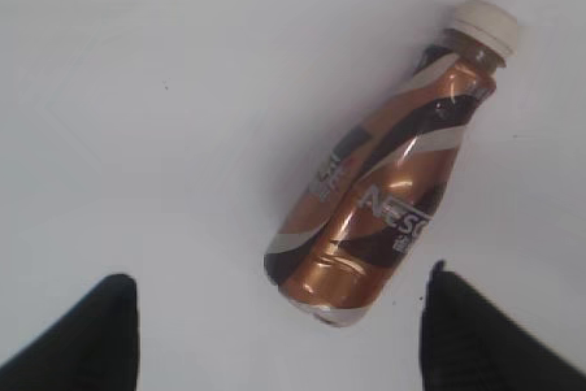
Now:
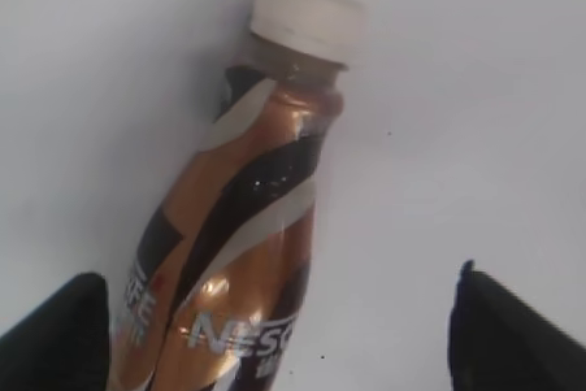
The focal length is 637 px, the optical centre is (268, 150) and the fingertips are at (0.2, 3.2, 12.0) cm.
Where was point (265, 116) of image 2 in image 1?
[445, 76]
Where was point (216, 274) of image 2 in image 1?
[389, 164]
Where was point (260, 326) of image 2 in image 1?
[406, 209]
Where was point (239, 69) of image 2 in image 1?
[435, 47]
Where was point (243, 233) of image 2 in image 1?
[412, 143]
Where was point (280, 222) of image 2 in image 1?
[437, 145]
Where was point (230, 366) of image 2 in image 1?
[380, 229]
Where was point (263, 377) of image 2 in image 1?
[396, 251]
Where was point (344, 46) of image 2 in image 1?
[509, 47]
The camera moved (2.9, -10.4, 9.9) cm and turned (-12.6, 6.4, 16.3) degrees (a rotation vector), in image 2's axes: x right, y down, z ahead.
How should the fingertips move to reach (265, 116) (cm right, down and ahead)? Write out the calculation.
Same point in image 1: (445, 76)
Lens distortion: small
Corrected for the turn = (445, 76) rotated by (12.6, -6.4, -16.3) degrees = (330, -106)
Shift in y = -106 - 116 = -222 px
Pixels from centre = -106 - 150 = -256 px
Depth = (focal length × move down - pixels from centre × move ahead) / shift = (637 × (-10.4) - (-256) × 9.9) / (-222) = (-6624.8 - (-2534.4)) / (-222) = -4090.4 / (-222) = 18.4 cm
Right of the camera = (x - centre x) × depth / focal length = (265 - 268) × 18.4 / 637 = -0.1 cm
Down from the camera = (y - centre y) × depth / focal length = (116 - 150) × 18.4 / 637 = -1.0 cm
Offset = (right, down, depth) - fingertips = (-0.1, -1.0, 18.4) - (0.2, 3.2, 12.0) = (-0.3, -4.2, 6.4) cm
Between the fingers? no
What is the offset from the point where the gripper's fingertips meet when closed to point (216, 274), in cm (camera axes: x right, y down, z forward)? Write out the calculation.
Same point in image 1: (389, 164)
Lens distortion: small
Corrected for the turn = (389, 164) rotated by (12.6, -6.4, -16.3) degrees = (298, 0)
Shift in y = 0 - 274 = -274 px
Pixels from centre = 0 - 150 = -150 px
Depth = (focal length × move down - pixels from centre × move ahead) / shift = (637 × (-10.4) - (-150) × 9.9) / (-274) = (-6624.8 - (-1485)) / (-274) = -5139.8 / (-274) = 18.8 cm
Right of the camera = (x - centre x) × depth / focal length = (216 - 268) × 18.8 / 637 = -1.5 cm
Down from the camera = (y - centre y) × depth / focal length = (274 - 150) × 18.8 / 637 = 3.7 cm
Offset = (right, down, depth) - fingertips = (-1.5, 3.7, 18.8) - (0.2, 3.2, 12.0) = (-1.7, 0.5, 6.8) cm
Between the fingers? no
